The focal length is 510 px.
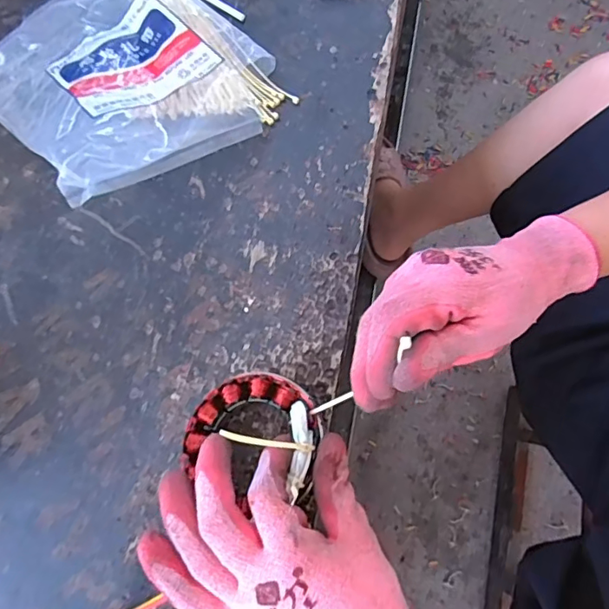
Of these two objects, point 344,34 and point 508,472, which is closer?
point 344,34

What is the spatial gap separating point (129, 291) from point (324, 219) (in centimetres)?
15.6

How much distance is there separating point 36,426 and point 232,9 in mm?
379

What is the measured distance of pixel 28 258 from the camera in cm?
43.1

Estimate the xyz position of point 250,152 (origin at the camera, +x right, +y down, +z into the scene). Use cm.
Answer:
(-4.4, -12.9, 42.3)

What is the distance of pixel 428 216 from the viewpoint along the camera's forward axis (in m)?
0.66

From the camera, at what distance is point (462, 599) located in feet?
2.67

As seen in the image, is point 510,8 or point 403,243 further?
point 510,8

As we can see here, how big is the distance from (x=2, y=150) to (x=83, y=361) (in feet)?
0.68

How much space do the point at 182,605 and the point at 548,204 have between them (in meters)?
0.44

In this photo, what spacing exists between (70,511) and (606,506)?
0.38m

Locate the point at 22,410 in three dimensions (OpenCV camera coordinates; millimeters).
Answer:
(-192, 69, 398)

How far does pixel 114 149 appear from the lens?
37.3cm

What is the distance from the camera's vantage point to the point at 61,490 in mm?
380

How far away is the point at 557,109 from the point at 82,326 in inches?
18.44

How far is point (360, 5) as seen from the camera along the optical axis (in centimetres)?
43.8

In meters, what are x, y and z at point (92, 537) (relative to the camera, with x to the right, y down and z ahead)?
(-0.132, 0.145, 0.371)

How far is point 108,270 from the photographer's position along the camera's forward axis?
16.47 inches

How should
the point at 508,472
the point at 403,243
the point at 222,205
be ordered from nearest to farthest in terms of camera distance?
the point at 222,205, the point at 403,243, the point at 508,472

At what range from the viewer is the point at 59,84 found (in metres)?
0.43

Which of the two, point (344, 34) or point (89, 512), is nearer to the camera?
point (89, 512)

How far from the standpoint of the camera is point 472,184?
0.58m

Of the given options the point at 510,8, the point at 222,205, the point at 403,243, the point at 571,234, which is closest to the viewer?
the point at 571,234
